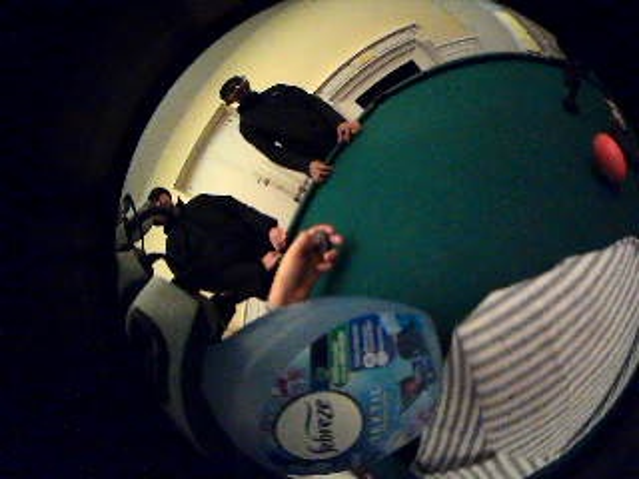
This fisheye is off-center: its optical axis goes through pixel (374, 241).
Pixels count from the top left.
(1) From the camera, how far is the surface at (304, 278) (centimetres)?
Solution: It's 28.5 centimetres away.
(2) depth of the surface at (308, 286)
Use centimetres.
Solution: 28.3 centimetres, roughly.
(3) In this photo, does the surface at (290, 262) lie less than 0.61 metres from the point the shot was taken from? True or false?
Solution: True
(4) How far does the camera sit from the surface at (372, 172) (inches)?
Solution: It's roughly 14.7 inches from the lens.
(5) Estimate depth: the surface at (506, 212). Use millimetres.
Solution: 136 millimetres or so.
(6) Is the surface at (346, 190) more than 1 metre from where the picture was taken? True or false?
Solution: False
